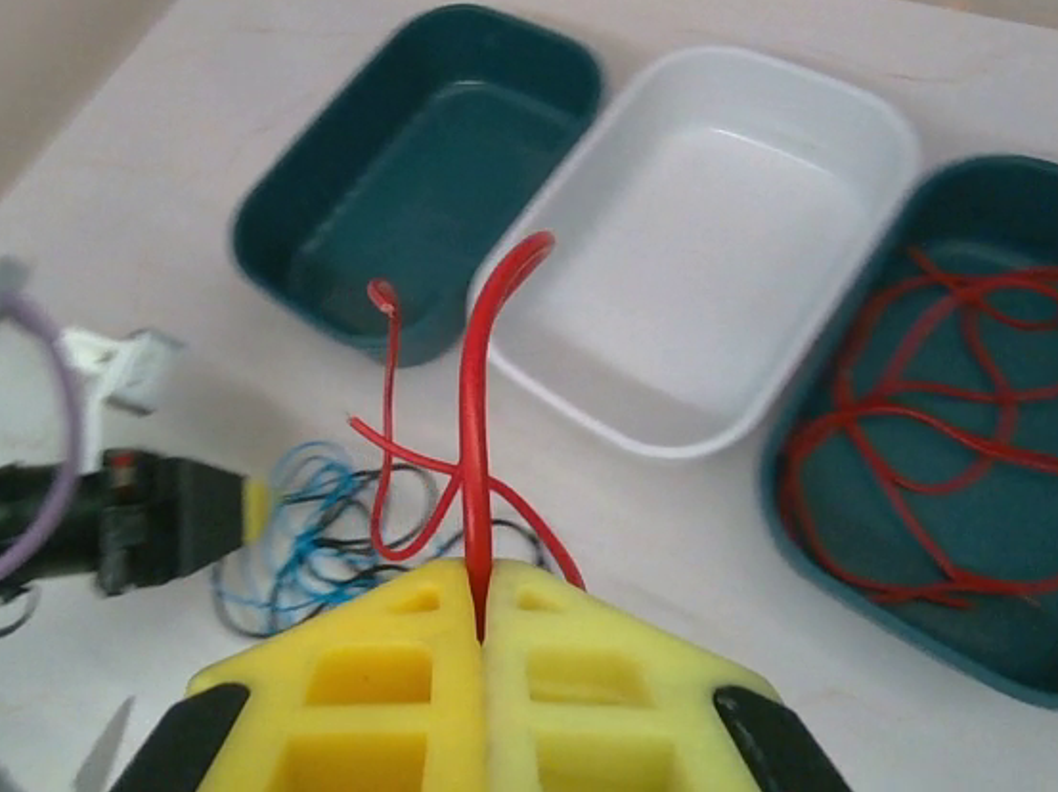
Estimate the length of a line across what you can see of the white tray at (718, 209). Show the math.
Real span ~ 16.5 cm
Edges: (570, 156), (823, 322)
Span in pixels = sqrt((823 - 570)**2 + (322 - 156)**2) = 303 px
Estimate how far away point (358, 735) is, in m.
0.059
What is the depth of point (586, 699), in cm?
7.2
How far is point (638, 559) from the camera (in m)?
0.395
